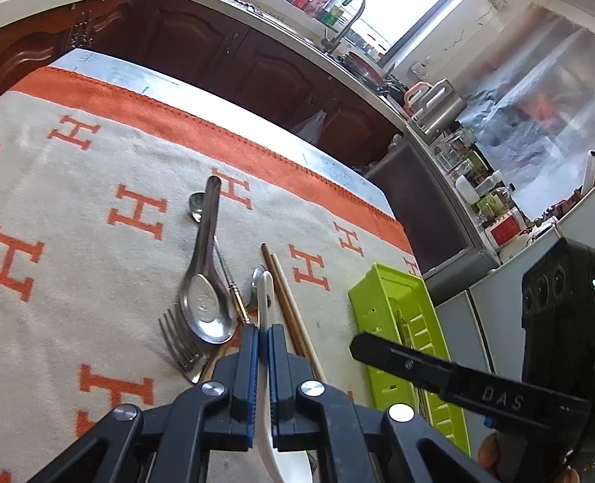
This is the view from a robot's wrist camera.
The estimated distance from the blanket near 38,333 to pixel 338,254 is 31 cm.
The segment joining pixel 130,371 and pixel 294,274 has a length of 17 cm.
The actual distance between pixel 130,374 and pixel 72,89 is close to 31 cm.
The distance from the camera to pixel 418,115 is 114 cm.
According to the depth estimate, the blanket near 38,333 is 11 cm from the camera.
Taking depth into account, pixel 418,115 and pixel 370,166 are 35 cm apart.
